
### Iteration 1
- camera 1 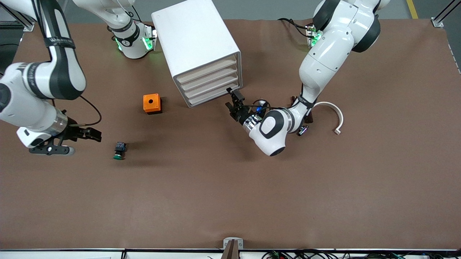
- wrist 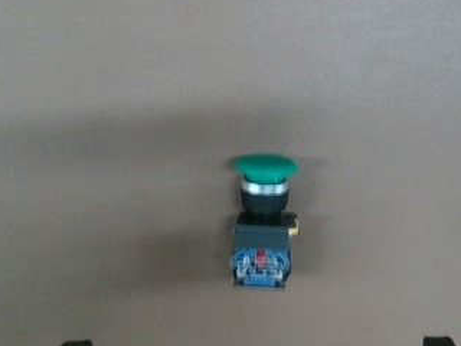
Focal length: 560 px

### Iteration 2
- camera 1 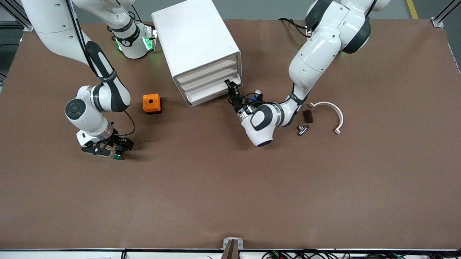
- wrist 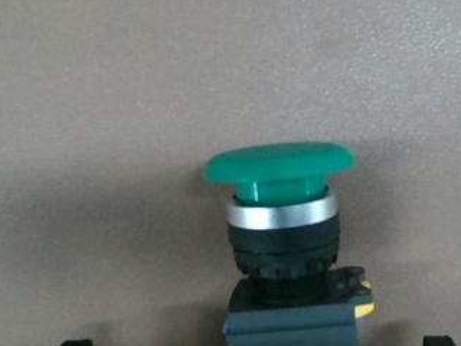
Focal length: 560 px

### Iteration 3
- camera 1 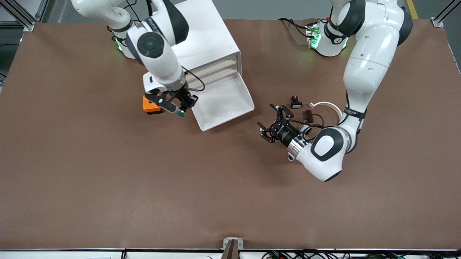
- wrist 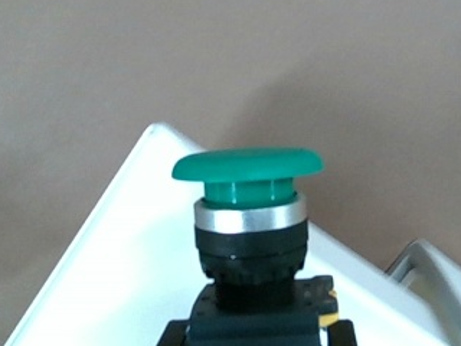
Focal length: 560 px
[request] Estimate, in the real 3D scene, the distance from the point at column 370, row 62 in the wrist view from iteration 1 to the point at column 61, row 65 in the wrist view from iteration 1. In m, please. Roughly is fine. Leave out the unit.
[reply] 0.19
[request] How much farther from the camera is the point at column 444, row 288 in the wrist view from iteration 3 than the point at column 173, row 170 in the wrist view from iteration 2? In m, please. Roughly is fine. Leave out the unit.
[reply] 0.12
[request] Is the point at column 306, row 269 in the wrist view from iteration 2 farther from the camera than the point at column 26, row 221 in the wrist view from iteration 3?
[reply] No
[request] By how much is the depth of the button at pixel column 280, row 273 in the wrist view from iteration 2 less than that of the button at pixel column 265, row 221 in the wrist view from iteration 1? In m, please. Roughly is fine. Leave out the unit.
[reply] 0.20
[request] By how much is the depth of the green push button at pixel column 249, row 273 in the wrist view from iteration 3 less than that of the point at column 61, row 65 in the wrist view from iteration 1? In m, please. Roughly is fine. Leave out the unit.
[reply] 0.22
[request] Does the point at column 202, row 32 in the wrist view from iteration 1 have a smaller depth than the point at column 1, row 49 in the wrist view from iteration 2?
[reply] No
